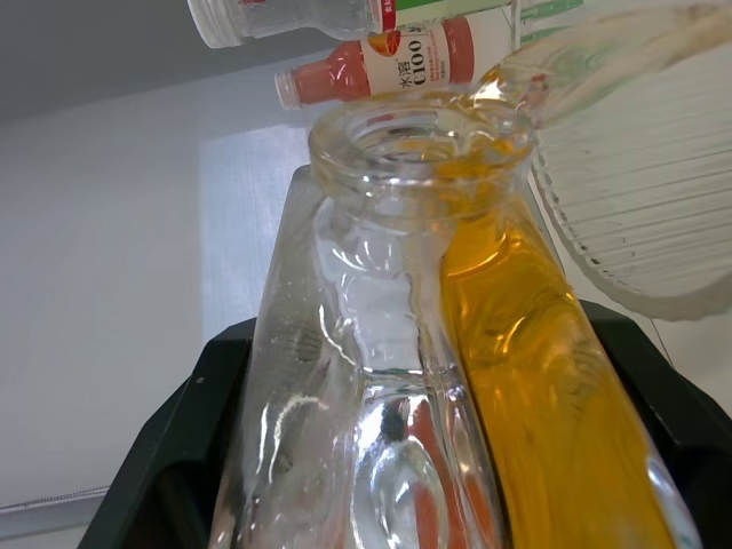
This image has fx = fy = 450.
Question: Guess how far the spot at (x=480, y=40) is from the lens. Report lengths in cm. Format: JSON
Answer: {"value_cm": 39.9}

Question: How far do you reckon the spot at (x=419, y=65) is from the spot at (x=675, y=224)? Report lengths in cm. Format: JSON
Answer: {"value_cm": 29.8}

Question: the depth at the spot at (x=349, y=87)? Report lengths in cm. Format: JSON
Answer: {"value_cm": 45.9}

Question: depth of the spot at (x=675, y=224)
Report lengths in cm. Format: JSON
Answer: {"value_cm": 21.9}

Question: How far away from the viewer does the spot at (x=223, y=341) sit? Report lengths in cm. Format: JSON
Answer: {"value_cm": 7.3}

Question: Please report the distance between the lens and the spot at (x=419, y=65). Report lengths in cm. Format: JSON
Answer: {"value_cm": 43.6}

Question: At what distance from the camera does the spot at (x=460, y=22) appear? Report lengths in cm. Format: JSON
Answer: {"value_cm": 42.8}

